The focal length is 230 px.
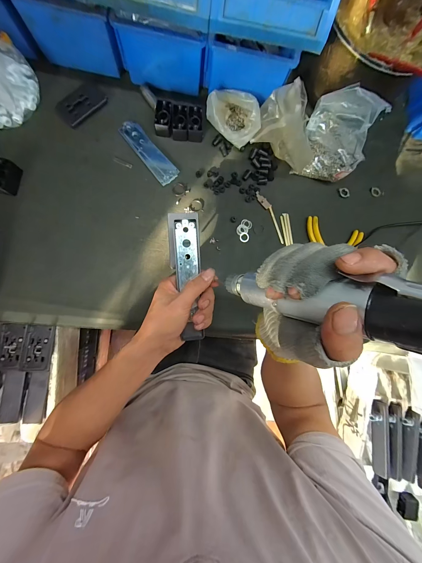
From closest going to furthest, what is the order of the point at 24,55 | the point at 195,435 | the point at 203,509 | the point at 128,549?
the point at 128,549 < the point at 203,509 < the point at 195,435 < the point at 24,55

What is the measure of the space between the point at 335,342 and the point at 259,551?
7.57 inches

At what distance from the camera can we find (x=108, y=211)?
44.3 centimetres

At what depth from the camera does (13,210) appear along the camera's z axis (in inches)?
16.70

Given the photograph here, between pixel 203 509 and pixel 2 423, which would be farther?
pixel 2 423

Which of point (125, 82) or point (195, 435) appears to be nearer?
point (195, 435)

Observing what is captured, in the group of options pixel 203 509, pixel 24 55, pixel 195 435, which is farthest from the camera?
pixel 24 55

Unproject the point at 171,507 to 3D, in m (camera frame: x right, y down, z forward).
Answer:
(-0.038, 0.216, 0.222)

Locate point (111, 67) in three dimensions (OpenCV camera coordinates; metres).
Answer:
(-0.187, -0.402, 0.436)

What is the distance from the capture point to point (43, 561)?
0.616ft

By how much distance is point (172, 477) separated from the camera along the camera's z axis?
0.259 meters

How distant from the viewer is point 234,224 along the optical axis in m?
0.462

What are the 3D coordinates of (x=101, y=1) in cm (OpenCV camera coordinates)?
(-13.6, -34.8, 28.8)

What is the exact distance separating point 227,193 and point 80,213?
283 millimetres

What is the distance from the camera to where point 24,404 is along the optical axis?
438mm

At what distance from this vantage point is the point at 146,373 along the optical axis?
0.339 meters

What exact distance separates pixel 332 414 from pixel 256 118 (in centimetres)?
77.5

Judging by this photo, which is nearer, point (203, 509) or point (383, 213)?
point (203, 509)

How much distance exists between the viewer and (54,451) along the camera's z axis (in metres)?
0.325

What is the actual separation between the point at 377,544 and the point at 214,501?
0.472ft

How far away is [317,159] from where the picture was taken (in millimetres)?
457

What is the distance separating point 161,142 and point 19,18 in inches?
10.77

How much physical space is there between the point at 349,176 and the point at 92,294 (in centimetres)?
56.7
